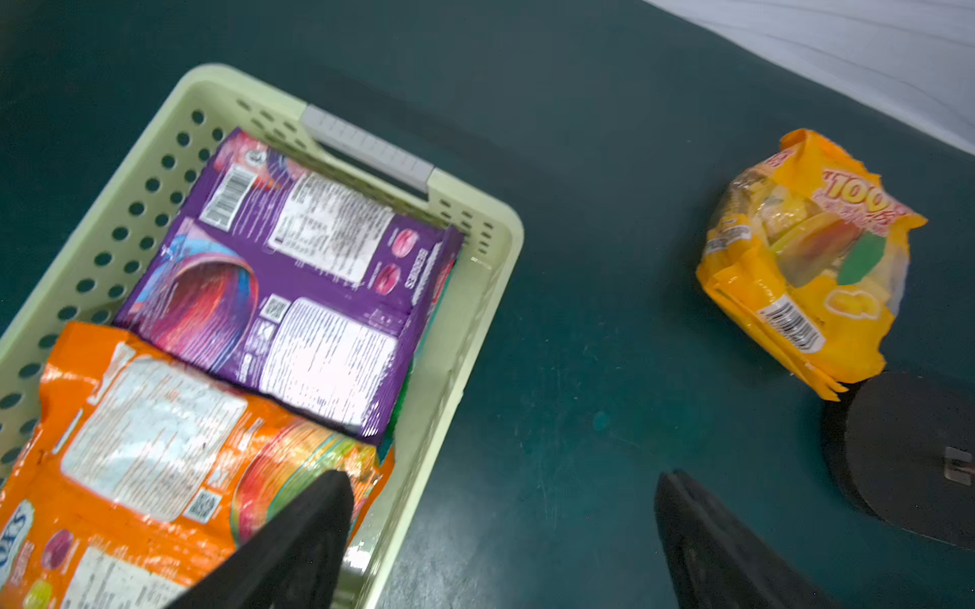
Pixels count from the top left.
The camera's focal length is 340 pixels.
1. L/R offset to the orange candy bag at pixel (160,462) from the tips?
left by 17.9 centimetres
2. Should the arm shift up or down, in the image from its camera, to be aimed at the basket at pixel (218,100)?
up
3. Compare the yellow bag at pixel (807,255) and the purple bag at pixel (286,293): which is nearer the fingertips?
the purple bag
